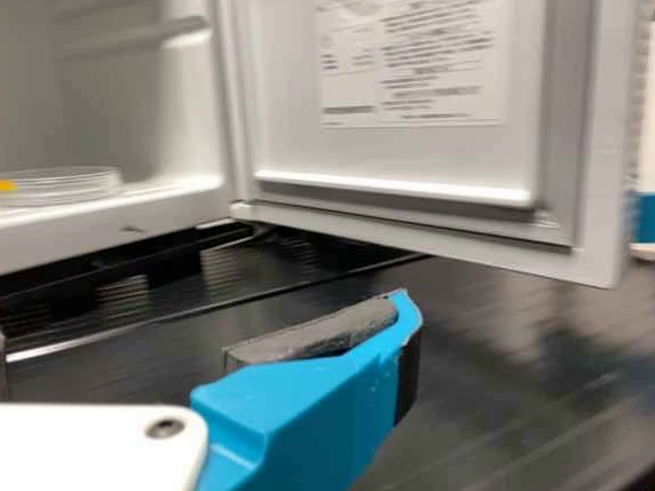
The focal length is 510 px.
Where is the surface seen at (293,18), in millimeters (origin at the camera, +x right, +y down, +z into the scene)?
(-26, -174, 396)

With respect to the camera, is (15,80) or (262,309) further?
(15,80)

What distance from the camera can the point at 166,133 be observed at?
0.53 meters

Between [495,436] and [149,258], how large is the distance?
0.31m

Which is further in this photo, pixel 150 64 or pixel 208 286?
pixel 150 64

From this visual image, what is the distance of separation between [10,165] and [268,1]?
1.264ft

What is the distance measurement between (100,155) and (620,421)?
58.7cm

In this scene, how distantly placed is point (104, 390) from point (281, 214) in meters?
0.23

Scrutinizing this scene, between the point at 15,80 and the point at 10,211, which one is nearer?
the point at 10,211

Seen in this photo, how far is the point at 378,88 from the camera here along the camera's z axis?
1.148ft

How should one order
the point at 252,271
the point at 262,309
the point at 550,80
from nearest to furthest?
1. the point at 550,80
2. the point at 262,309
3. the point at 252,271

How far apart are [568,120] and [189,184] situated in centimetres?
34.2

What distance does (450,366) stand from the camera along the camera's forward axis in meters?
0.28

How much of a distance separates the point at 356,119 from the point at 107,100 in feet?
1.16

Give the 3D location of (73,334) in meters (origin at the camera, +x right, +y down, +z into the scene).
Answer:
(-0.170, 0.060, 0.350)

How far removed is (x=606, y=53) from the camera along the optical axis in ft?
0.79

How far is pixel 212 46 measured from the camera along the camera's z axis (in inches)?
18.21

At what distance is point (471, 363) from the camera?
0.930 ft

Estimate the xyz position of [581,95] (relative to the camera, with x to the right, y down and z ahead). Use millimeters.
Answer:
(126, -74, 255)

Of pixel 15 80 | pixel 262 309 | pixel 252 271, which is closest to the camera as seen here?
pixel 262 309

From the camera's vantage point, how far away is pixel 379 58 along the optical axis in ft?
1.13

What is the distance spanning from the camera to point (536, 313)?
34.2cm

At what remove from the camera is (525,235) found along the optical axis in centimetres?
29.1
